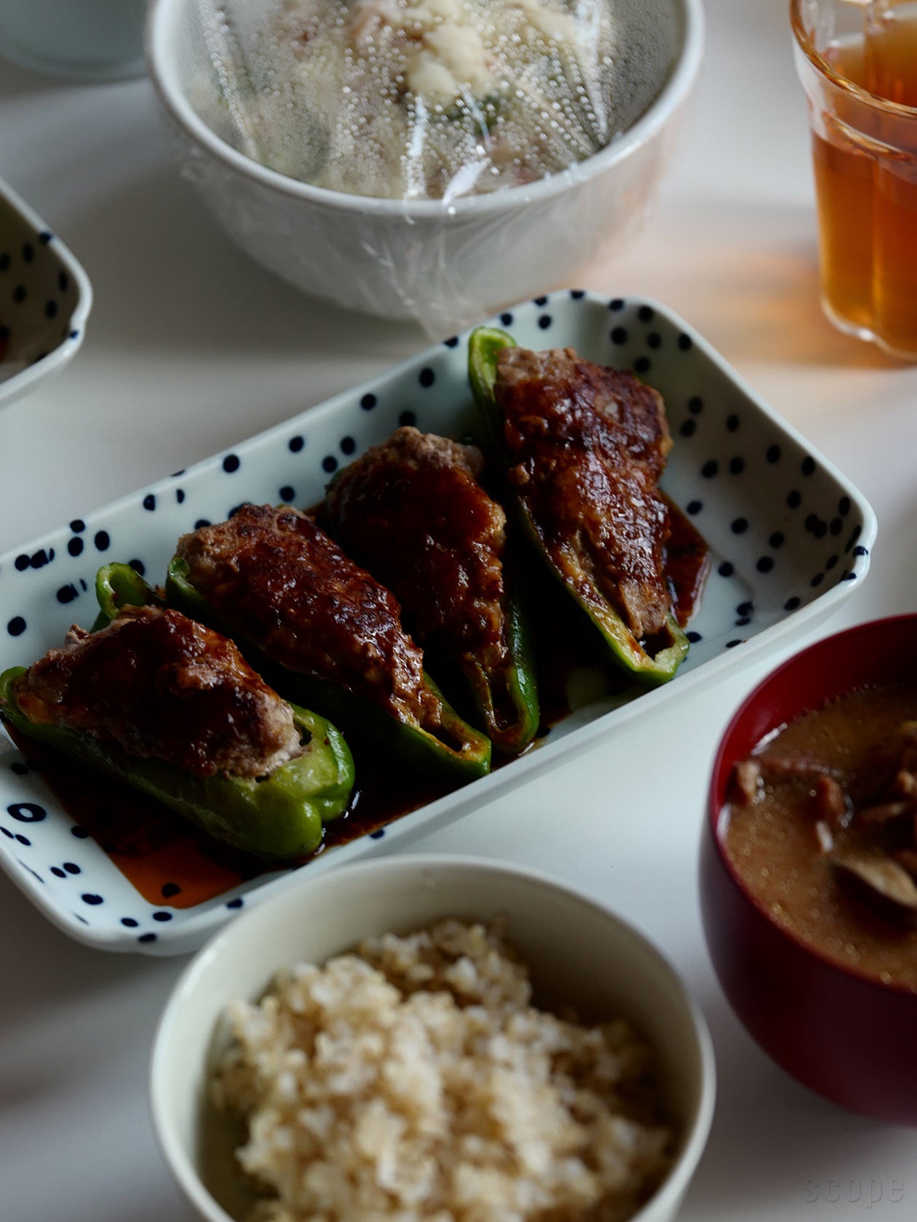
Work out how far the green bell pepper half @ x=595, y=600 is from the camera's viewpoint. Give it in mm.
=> Around 478 mm.
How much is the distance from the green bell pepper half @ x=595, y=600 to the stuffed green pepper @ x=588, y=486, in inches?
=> Best guess: 1.1 in.
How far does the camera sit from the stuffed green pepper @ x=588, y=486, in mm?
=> The camera is 486 mm from the stuffed green pepper @ x=588, y=486.
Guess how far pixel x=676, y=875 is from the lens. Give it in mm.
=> It's about 446 mm away.
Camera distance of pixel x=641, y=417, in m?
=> Maybe 0.508 m.
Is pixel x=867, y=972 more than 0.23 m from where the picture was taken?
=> Yes
